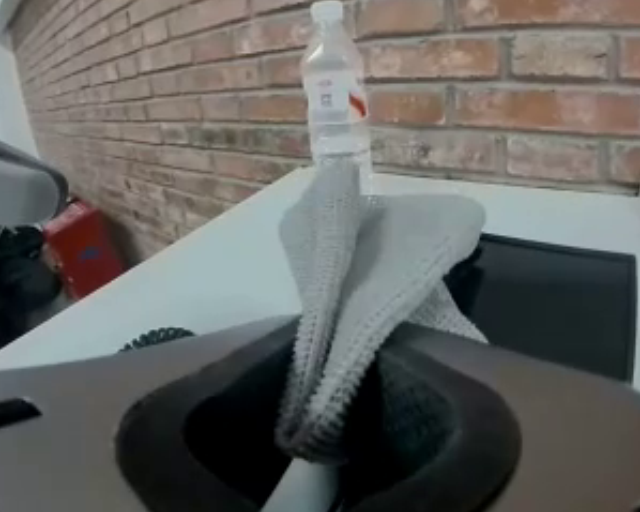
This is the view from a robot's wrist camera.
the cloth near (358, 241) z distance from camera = 4.4 inches.
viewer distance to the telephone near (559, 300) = 3.9 inches.
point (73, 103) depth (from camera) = 38.5 inches.
